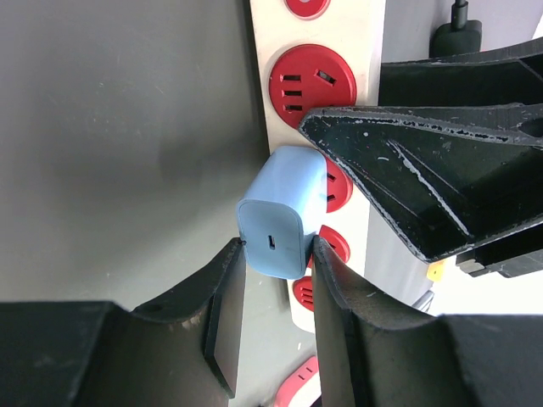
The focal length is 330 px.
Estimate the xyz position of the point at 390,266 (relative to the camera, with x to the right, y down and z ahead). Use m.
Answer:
(0.151, 0.082, 0.434)

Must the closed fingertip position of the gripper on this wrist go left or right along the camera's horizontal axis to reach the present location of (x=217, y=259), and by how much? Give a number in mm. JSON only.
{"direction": "left", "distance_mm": 21}

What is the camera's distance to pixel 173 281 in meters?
0.159

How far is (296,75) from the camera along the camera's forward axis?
134 mm

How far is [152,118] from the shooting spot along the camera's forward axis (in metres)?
0.122

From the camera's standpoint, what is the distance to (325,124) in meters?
0.131

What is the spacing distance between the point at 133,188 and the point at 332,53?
9.0cm

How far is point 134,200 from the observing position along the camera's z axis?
12.8cm

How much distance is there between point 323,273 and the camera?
0.102m

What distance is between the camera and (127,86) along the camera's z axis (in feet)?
0.364

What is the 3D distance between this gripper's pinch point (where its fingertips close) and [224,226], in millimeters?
36

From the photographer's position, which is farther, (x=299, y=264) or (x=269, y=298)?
(x=269, y=298)

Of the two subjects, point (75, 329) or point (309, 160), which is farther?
point (309, 160)

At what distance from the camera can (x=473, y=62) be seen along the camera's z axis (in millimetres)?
132

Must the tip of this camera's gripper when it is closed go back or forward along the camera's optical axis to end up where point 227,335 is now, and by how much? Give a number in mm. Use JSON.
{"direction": "back", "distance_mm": 51}

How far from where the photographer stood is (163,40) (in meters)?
0.114

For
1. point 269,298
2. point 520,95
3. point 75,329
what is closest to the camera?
point 75,329

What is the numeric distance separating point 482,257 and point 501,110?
2.30 inches

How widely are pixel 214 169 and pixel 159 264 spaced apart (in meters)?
0.050

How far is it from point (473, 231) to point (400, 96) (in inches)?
2.72

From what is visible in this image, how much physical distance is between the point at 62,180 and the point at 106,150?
17mm

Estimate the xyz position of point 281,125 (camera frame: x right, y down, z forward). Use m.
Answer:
(0.002, -0.035, 0.150)

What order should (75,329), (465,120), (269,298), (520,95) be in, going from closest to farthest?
(75,329), (465,120), (520,95), (269,298)

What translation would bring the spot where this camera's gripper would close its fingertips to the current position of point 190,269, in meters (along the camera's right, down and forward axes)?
(-0.043, 0.013, 0.015)

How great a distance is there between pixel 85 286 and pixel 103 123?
62mm

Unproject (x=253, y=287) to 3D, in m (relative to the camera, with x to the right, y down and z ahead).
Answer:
(-0.014, 0.054, 0.212)
